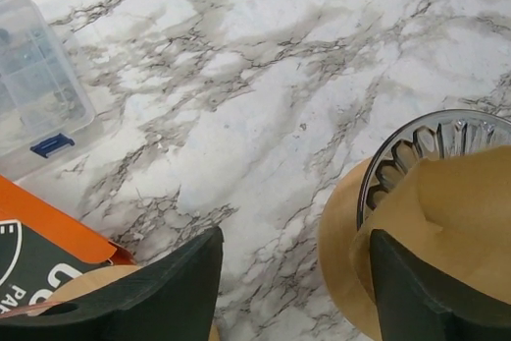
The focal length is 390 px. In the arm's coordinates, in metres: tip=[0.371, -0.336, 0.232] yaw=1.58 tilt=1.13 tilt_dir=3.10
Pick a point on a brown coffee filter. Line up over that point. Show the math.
Brown coffee filter: pixel (509, 218)
Spot straight below the gripper: (282, 266)
Offset right in the image ≈ 0.084 m
Offset up in the image ≈ 0.006 m
Image right, in the arm's axes = (cos(yaw), sin(yaw)) = (cos(1.58), sin(1.58)) = (-0.009, 1.000)
Image up, in the arm's axes = (-sin(yaw), cos(yaw)) = (-1.000, -0.009)
Move = offset right * image right + offset up * image up = 0.084 * (-0.009, 1.000) + 0.006 * (-1.000, -0.009) = (-0.007, 0.084) m
New position = tip + move = (0.371, -0.336) + (-0.007, 0.084) = (0.364, -0.252) m
Length of the move = sqrt((-0.007)^2 + 0.084^2) = 0.084 m
Lined up before moving (within 0.02 m)? 0.084 >= 0.02, so no
